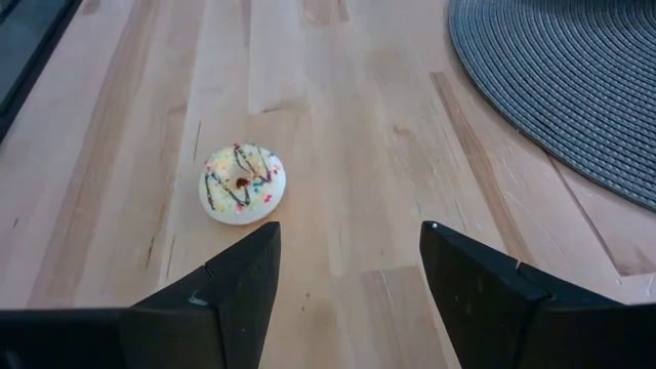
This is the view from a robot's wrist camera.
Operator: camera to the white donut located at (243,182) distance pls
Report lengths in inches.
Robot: 7.1 in
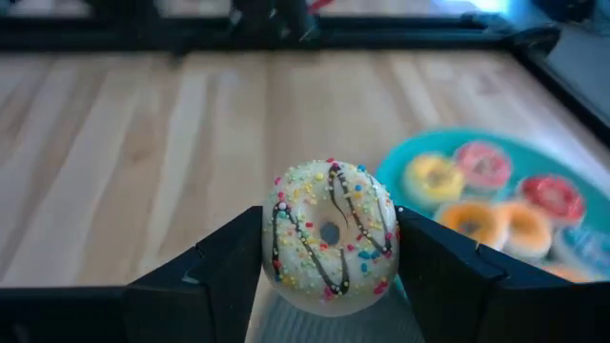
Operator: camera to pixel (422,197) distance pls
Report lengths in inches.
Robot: 9.5 in
